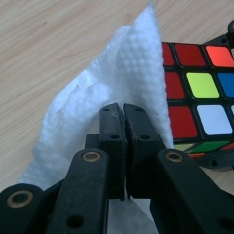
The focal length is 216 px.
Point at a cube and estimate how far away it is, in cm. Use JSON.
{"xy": [206, 95], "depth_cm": 10.2}
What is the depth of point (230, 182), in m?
0.15
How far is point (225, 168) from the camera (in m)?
0.11
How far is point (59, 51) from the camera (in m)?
0.22
